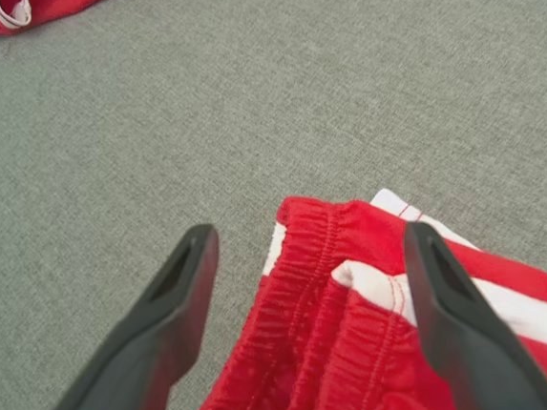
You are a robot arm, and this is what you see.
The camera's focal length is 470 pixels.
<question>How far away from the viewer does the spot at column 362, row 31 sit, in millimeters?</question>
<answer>Approximately 240 mm.</answer>
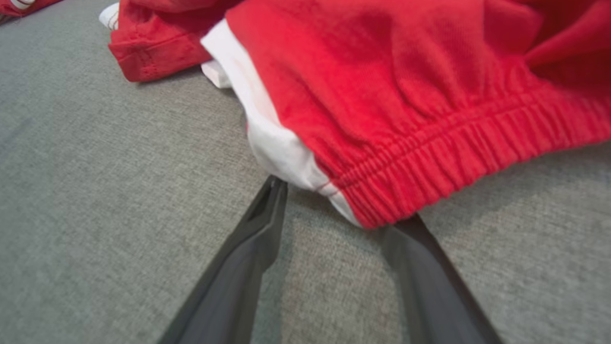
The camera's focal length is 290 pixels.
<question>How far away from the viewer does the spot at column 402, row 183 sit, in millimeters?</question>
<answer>Approximately 81 mm.</answer>
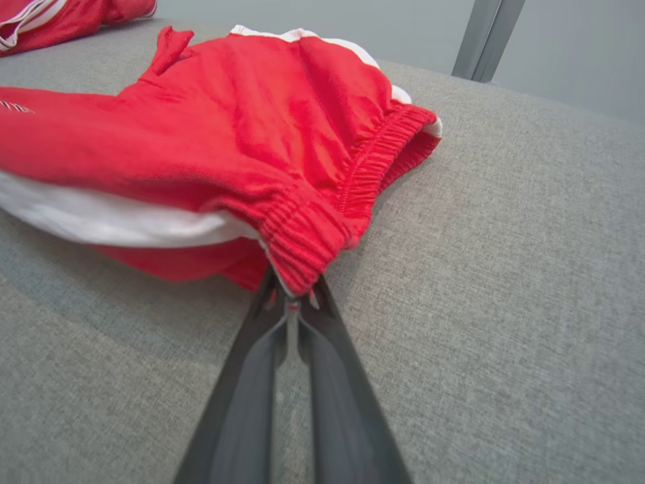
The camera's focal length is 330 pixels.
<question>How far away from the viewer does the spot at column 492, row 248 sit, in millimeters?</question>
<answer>Approximately 172 mm.</answer>
